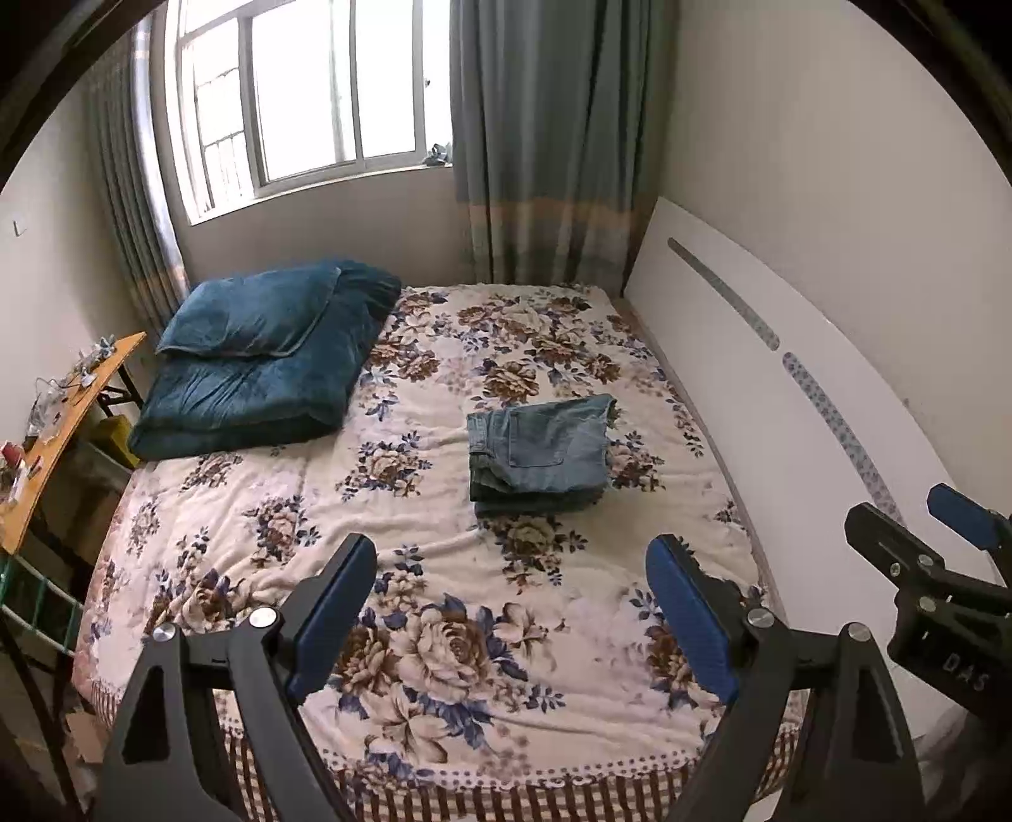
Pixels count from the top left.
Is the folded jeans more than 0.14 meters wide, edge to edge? yes
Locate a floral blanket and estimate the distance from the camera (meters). (443, 633), 0.647 meters
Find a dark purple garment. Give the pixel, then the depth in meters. not in frame
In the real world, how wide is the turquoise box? not visible
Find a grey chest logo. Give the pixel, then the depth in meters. can't see any grey chest logo
